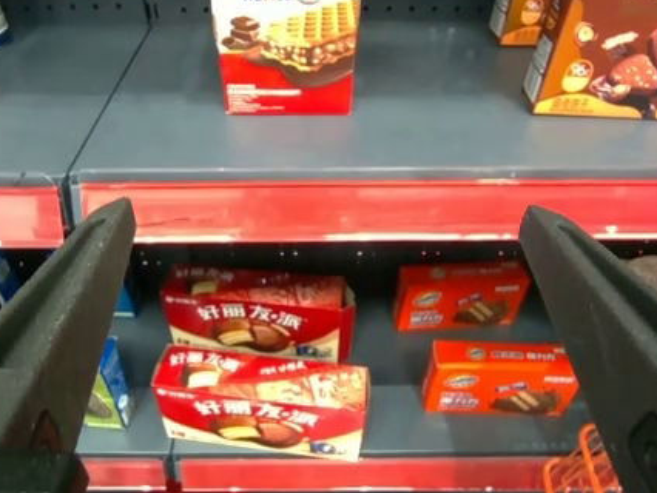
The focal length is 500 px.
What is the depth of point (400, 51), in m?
0.511
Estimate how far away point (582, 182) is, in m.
0.348
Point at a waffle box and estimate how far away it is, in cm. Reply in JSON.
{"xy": [247, 401], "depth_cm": 56.1}
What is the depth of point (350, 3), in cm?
36.6
